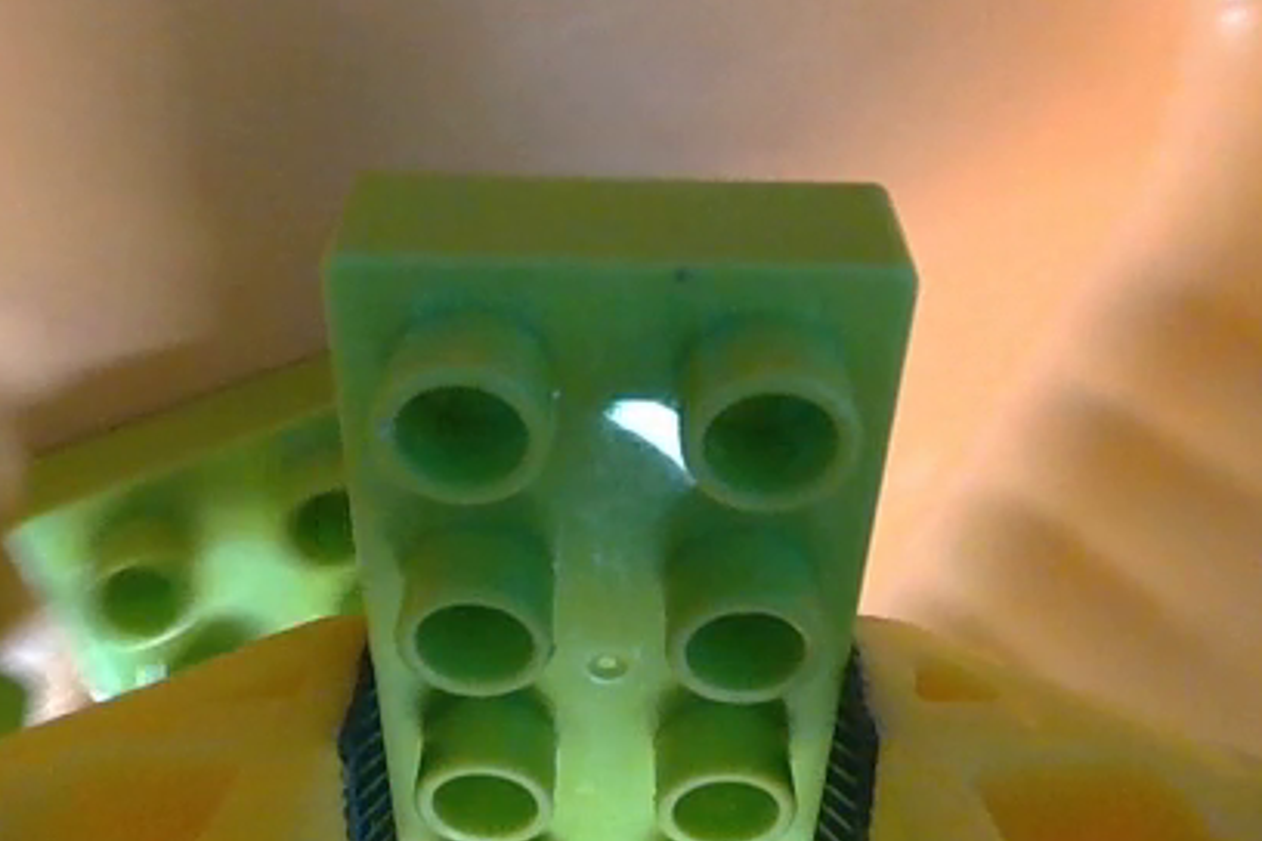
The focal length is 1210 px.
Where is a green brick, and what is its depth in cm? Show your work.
Location: (613, 632)
Edges: (363, 570), (861, 570)
Span in pixels = 861 − 363 = 498 px
True span ≈ 3.0 cm
Distance from the camera = focal length × true span / span in pixels = 1210 × 3.0 / 498 = 7.3 cm
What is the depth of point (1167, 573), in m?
0.131
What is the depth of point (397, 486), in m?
0.070
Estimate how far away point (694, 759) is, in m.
0.078
